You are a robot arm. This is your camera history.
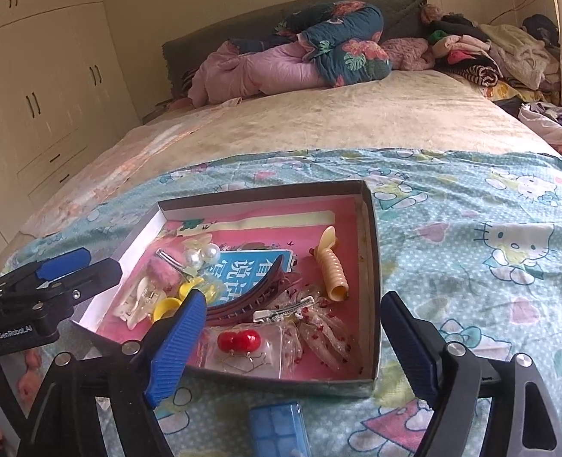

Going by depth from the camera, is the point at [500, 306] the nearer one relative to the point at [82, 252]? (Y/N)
Y
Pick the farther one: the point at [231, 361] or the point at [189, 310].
the point at [231, 361]
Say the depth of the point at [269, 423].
0.125 m
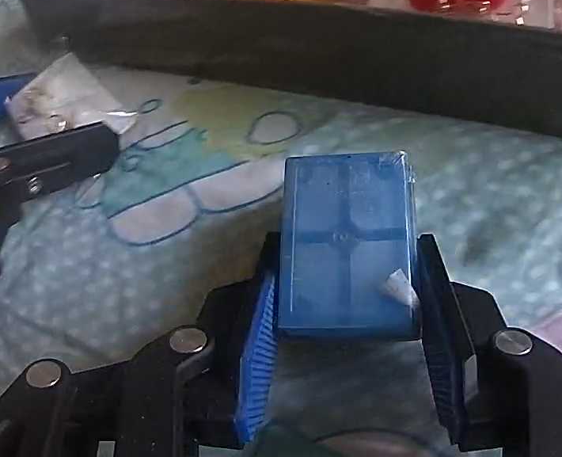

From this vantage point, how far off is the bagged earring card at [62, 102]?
0.178 m
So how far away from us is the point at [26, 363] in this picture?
0.134 m
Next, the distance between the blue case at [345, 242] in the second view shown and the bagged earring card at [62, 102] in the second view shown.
0.136 m
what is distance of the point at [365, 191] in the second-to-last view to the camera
0.275 m
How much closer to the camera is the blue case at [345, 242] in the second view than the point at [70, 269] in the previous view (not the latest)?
0.080 m
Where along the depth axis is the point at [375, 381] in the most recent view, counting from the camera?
0.108 m
